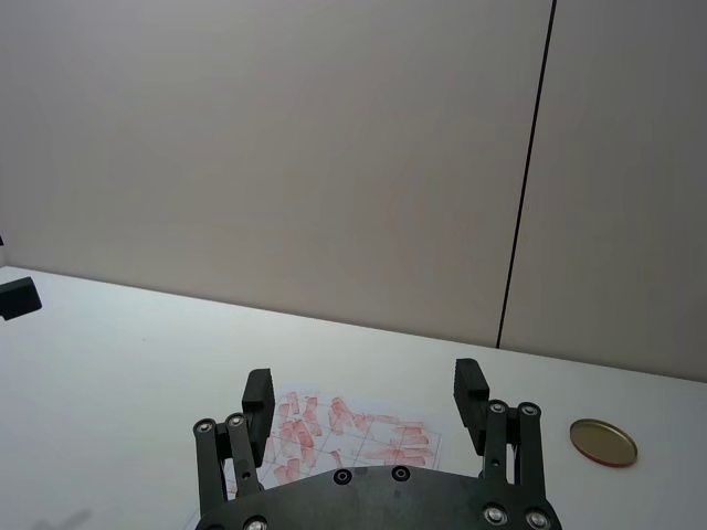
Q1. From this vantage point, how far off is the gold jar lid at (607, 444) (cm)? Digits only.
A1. 46.7

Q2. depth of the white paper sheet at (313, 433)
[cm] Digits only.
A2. 48.1

